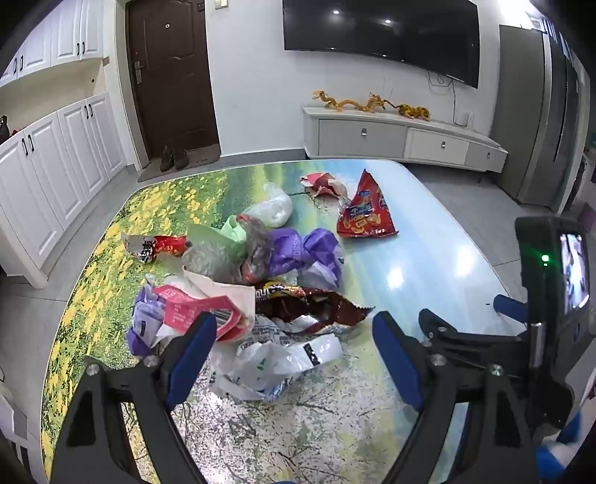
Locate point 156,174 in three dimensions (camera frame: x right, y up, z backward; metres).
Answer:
(-1.207, 0.663, -1.645)

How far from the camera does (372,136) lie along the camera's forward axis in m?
1.206

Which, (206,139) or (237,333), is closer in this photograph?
(237,333)

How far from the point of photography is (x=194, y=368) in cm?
8.0

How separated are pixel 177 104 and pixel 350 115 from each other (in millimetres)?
1633

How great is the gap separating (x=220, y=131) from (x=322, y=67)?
0.831 meters

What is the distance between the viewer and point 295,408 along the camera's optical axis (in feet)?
0.448

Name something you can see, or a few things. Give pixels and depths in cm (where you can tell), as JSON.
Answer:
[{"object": "red snack bag", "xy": [367, 210], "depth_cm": 26.4}, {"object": "pink carton", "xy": [201, 309]}, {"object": "dark red foil wrapper", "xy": [313, 305], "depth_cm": 17.4}, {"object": "torn red wrapper", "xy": [324, 182], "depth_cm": 31.3}, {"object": "clear bag", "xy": [274, 209]}, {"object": "printed table", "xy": [428, 242], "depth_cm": 25.5}]

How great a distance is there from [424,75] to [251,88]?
125.4 cm

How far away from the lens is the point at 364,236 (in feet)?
0.868

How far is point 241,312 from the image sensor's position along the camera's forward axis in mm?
140

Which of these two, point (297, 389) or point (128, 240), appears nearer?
point (297, 389)

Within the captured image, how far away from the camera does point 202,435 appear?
0.384 feet

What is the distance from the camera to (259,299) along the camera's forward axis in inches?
6.76

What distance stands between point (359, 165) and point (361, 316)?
1.105 ft

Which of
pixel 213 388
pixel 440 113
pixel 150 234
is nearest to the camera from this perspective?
pixel 213 388

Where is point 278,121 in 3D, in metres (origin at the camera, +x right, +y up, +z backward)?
(-0.113, 0.878, -1.383)

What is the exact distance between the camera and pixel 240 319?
0.140 metres
